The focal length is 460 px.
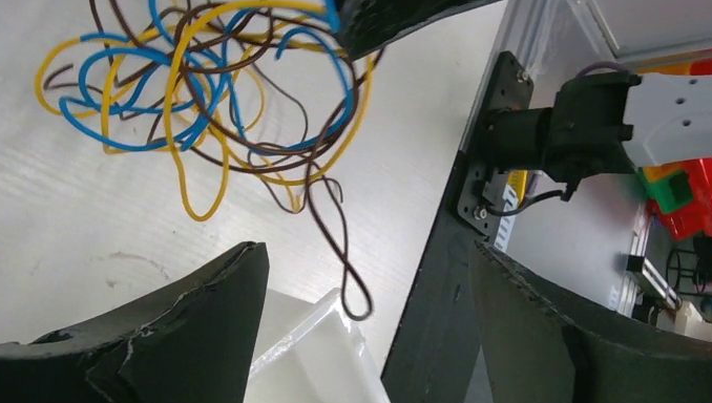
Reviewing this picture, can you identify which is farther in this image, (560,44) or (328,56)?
(560,44)

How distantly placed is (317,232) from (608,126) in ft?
0.843

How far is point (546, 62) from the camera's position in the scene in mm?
563

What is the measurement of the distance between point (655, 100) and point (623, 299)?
55.2cm

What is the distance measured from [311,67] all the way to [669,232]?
0.915m

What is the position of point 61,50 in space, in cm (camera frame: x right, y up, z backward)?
(-15.3, 7.8, -23.7)

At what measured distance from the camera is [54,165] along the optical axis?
0.780 ft

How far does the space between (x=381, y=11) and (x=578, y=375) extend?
99mm

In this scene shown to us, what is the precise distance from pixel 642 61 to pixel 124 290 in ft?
2.537

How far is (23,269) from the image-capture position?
0.761 feet

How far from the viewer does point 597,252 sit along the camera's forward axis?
2.263 ft

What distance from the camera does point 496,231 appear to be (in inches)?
19.65

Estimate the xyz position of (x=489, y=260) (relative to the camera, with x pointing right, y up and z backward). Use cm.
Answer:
(3.6, -1.6, -12.1)

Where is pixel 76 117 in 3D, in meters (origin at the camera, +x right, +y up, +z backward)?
(-0.149, 0.045, -0.243)

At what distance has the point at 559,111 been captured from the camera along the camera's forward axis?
1.326 feet

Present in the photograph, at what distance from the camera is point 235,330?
11.5 centimetres

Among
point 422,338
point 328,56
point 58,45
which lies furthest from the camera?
point 422,338

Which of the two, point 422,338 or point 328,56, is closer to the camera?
point 328,56

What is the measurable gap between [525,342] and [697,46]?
0.762 metres

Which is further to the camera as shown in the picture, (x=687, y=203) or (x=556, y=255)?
(x=687, y=203)

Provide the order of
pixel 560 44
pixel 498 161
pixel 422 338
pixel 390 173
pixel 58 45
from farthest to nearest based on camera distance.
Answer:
pixel 560 44 > pixel 498 161 > pixel 422 338 > pixel 390 173 > pixel 58 45

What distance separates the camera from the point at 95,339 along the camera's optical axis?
7.0cm

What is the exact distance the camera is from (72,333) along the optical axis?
0.250 feet
